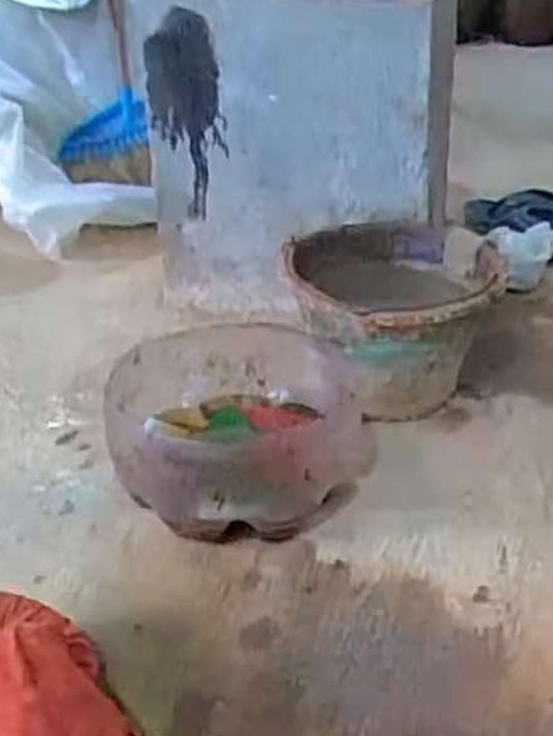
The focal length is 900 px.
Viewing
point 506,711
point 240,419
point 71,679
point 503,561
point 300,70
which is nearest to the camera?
point 71,679

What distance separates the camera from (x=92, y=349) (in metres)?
1.172

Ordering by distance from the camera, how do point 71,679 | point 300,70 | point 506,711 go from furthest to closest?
point 300,70, point 506,711, point 71,679

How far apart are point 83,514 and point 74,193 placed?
2.248 ft

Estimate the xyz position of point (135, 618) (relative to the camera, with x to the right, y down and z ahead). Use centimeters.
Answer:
(-12.0, 21.2, 75.5)

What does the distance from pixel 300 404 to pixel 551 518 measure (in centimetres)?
28.9

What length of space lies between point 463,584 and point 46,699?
378mm

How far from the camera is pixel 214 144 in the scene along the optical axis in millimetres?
1168

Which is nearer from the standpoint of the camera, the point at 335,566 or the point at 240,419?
the point at 335,566

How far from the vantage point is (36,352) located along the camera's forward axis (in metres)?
1.170

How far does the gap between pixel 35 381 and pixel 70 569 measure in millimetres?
362

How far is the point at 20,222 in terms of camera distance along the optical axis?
1388 millimetres

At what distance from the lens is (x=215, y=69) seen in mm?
1135

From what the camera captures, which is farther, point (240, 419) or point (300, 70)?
point (300, 70)

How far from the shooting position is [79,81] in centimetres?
163.8

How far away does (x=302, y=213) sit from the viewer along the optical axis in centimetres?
122.2

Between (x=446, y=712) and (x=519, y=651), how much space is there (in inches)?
3.61

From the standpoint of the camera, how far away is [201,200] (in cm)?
121.3

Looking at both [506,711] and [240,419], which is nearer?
[506,711]

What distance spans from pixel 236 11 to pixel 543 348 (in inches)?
22.37

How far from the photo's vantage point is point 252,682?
69.2 centimetres

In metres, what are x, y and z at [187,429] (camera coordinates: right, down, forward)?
(-0.093, 0.066, 0.955)

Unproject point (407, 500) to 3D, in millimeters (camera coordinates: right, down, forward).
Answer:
(132, 134, 892)
